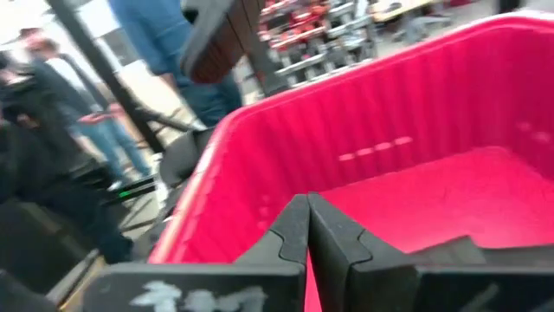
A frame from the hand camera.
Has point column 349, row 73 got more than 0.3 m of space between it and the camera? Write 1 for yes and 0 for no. 1
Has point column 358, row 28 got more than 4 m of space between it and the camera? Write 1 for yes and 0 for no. 0
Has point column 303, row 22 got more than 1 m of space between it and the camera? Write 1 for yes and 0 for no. 1
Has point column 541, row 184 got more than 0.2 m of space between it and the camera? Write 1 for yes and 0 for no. 1
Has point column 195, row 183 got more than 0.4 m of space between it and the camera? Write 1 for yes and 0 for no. 0
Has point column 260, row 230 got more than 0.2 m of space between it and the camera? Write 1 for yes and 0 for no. 1
